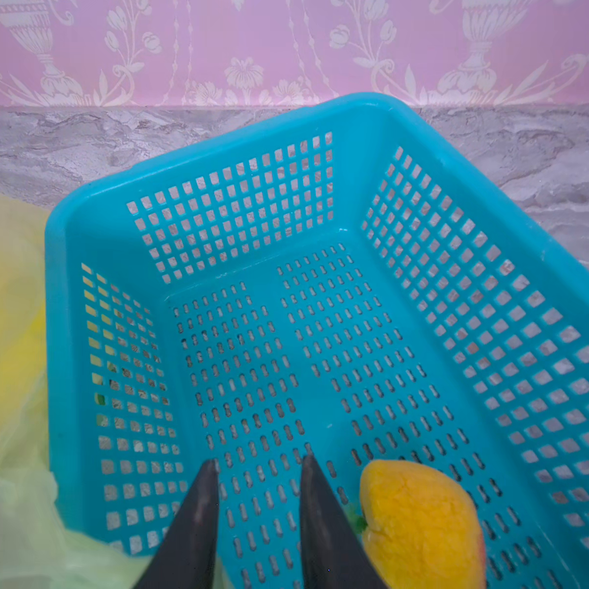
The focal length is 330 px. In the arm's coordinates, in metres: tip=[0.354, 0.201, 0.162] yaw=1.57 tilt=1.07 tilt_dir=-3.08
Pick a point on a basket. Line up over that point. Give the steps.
Basket: pixel (216, 152)
Spot straight below the gripper: (280, 504)
Gap right in the image ≈ -0.030 m
Gap up in the image ≈ 0.198 m
Image right, in the arm's axes = (cos(yaw), sin(yaw)) = (cos(1.57), sin(1.57)) = (0.001, 1.000)
Image up, in the arm's axes = (-sin(yaw), cos(yaw)) = (-1.000, 0.001)
Move = gap right × image right + gap up × image up = -0.030 × (0.001, 1.000) + 0.198 × (-1.000, 0.001) = (-0.198, -0.030) m
Target = tip + move = (0.354, 0.201) + (-0.198, -0.030) = (0.156, 0.171) m
Length of the move = √((-0.198)² + (-0.030)²) = 0.200 m
Lined up before moving (within 0.02 m)? 0.200 ≥ 0.02, so no
